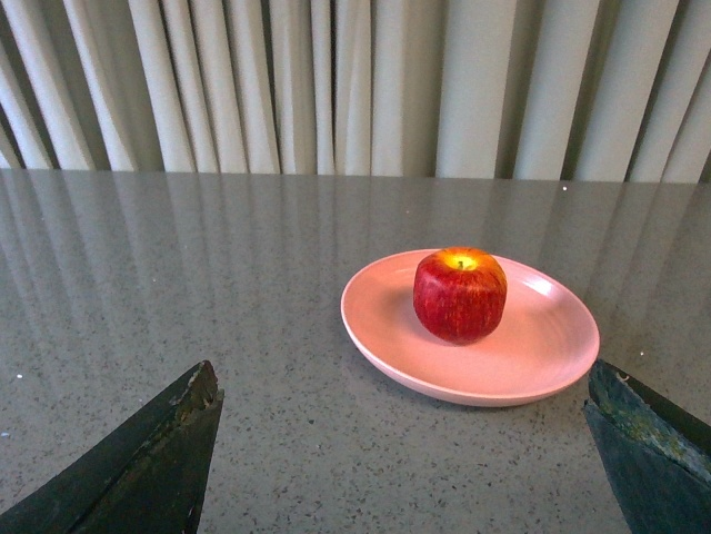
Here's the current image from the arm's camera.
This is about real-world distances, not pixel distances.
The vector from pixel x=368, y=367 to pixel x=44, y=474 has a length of 7.9 inches.
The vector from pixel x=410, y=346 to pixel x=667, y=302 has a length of 10.3 inches.
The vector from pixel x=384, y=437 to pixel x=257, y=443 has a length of 3.0 inches.
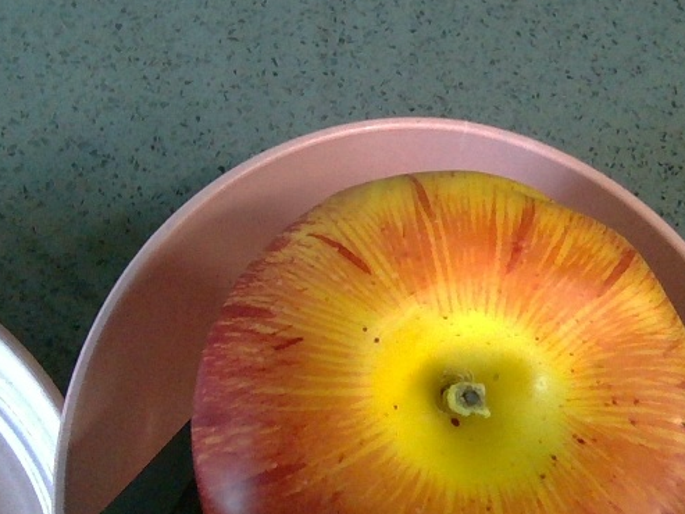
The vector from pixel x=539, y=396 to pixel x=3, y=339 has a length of 4.6 inches.
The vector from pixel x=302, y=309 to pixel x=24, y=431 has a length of 3.8 inches.
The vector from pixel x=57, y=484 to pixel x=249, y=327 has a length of 2.0 inches.
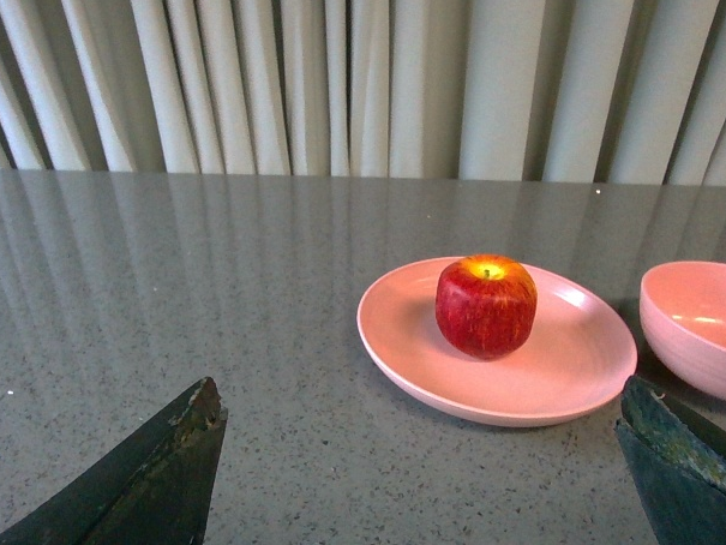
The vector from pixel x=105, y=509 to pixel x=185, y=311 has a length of 13.9 inches.
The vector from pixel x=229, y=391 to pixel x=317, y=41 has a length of 19.8 inches.
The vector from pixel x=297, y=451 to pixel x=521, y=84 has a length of 23.1 inches.
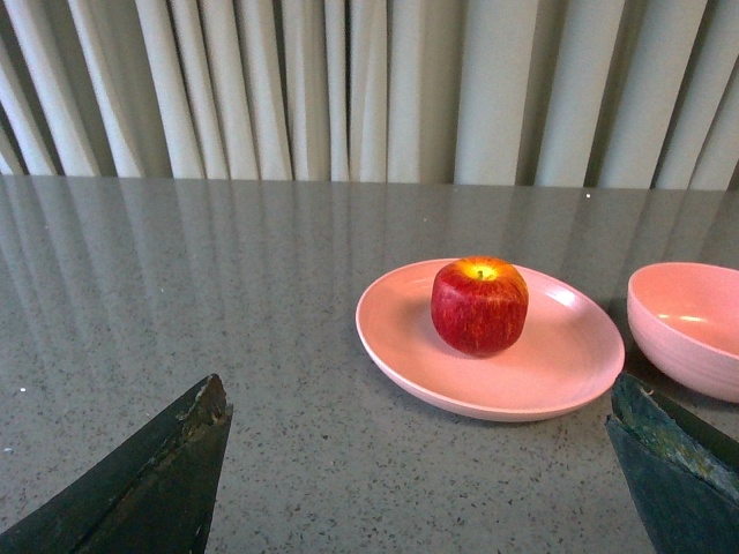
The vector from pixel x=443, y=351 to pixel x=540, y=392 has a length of 2.9 inches.
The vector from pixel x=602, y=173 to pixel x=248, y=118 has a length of 22.0 inches.
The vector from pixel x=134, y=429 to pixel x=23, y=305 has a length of 8.4 inches.
